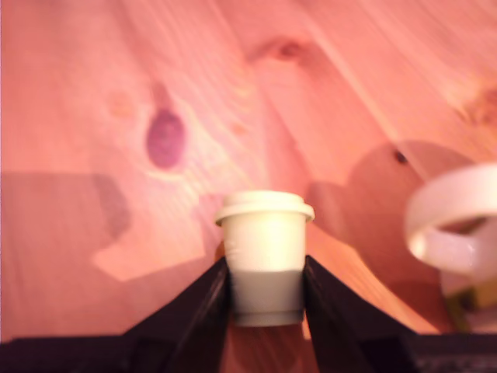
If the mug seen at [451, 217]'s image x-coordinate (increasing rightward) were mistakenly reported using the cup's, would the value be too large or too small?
Too small.

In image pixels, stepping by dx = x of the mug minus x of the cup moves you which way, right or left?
Right.

